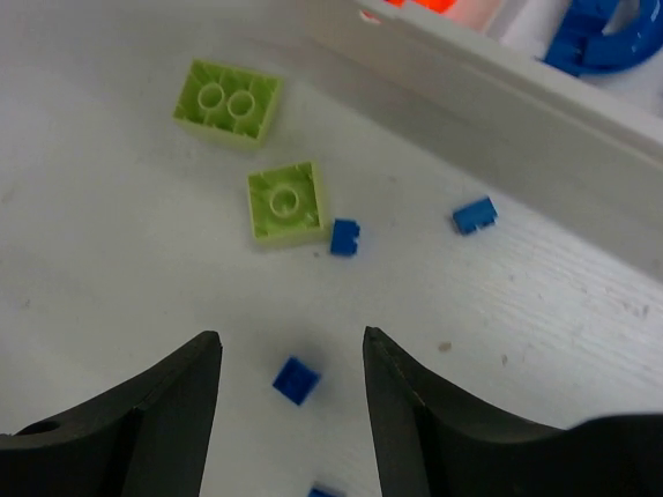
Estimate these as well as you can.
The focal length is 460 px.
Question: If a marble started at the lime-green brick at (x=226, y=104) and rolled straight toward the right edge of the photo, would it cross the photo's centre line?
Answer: yes

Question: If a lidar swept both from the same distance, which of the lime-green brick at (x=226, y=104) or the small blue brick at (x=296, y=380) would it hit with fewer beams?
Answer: the small blue brick

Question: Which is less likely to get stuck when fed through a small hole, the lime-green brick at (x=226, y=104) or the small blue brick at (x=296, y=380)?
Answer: the small blue brick

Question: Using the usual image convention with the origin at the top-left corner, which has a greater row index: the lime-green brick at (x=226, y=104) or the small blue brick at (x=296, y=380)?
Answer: the small blue brick

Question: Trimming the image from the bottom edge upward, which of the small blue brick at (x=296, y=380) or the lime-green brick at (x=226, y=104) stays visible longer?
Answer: the lime-green brick

